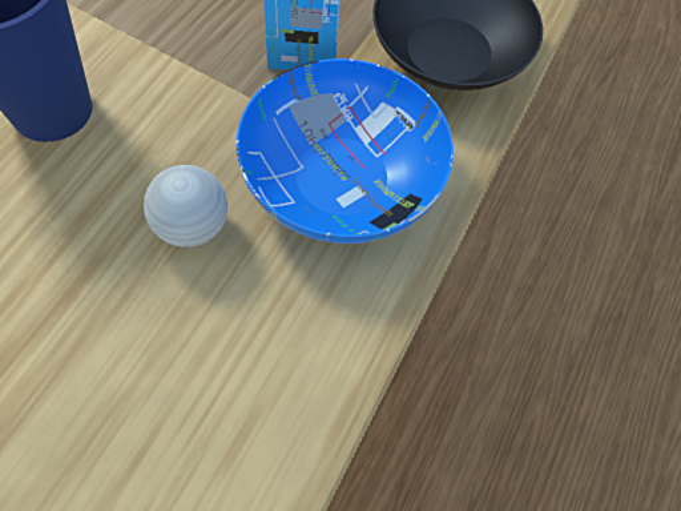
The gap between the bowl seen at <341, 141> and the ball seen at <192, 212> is 0.5 in.
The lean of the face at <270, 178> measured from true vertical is 56°.
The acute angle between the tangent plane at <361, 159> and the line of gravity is 90°.
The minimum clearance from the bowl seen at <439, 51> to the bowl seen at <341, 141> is 0.4 in.
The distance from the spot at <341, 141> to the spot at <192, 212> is 4.3 in.
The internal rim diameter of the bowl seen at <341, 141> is 4.5 in.
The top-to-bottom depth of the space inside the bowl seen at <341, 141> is 1.3 in.
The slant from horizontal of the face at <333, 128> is 26°.
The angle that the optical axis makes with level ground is 63°.
